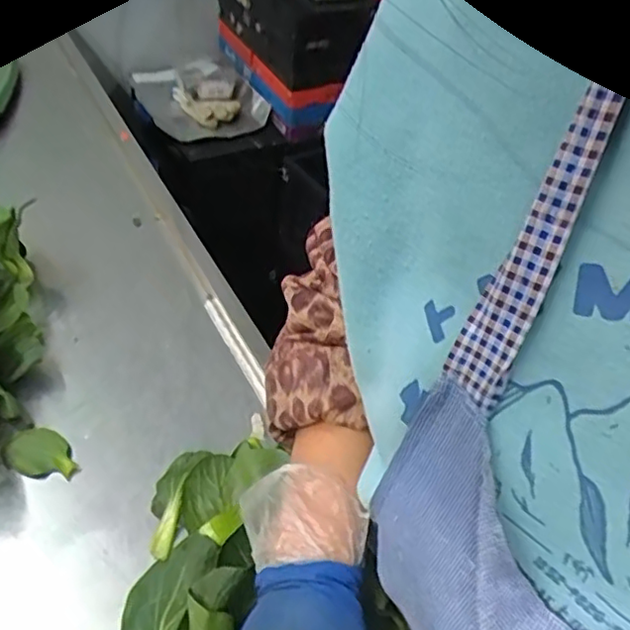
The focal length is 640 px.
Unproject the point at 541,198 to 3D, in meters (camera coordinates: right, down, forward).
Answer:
(0.074, -0.038, 0.210)

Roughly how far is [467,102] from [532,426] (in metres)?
0.120

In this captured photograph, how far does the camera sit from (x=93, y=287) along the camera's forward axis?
0.677 m

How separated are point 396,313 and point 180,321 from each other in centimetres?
41.5

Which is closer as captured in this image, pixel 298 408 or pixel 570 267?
pixel 570 267

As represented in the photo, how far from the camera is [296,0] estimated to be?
114.7 cm

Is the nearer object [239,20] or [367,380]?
[367,380]

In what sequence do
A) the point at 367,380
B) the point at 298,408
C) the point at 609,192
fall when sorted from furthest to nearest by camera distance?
the point at 298,408 → the point at 367,380 → the point at 609,192

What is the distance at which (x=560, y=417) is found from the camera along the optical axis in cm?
22.1

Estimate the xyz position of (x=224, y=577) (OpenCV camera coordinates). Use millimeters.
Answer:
(-56, 163, 398)

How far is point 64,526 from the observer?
483 millimetres

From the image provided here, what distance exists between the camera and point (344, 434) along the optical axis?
385 mm

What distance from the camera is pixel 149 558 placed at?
18.45 inches

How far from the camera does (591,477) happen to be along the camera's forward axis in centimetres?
21.3

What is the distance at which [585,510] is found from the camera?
21.6 centimetres

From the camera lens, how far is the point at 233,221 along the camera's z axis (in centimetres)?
133.6

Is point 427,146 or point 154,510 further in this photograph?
point 154,510

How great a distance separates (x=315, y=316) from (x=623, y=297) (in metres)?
0.232

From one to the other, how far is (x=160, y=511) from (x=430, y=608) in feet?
0.853

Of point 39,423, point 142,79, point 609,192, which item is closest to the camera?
point 609,192

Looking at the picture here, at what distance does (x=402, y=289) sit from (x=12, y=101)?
841 millimetres

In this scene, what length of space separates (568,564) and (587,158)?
0.138 meters

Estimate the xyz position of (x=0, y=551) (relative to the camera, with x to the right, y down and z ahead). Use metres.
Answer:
(-0.229, 0.172, 0.465)
